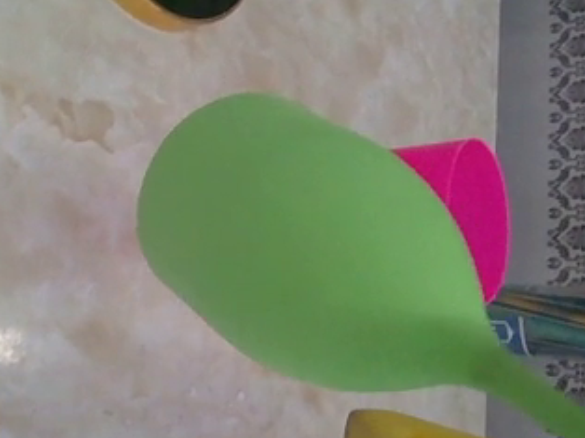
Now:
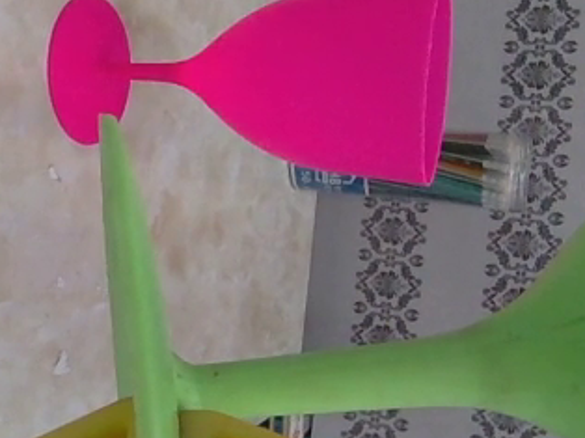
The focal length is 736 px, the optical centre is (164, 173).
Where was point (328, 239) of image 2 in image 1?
[510, 409]
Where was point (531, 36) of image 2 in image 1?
out of view
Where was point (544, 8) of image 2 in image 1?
out of view
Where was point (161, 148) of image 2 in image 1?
hidden
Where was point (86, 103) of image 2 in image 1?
hidden
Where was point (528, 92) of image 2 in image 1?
out of view
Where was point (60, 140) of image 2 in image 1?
hidden
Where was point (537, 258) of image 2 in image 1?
out of view
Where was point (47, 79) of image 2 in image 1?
hidden
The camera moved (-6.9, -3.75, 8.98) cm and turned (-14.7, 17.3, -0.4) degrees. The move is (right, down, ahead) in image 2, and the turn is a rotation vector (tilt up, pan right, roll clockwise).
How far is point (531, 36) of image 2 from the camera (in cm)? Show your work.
Match in image 1: out of view, so can't triangulate
Depth by eye ≈ 77.1 cm
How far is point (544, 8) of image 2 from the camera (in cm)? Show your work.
Match in image 1: out of view, so can't triangulate
Depth by eye ≈ 76.8 cm
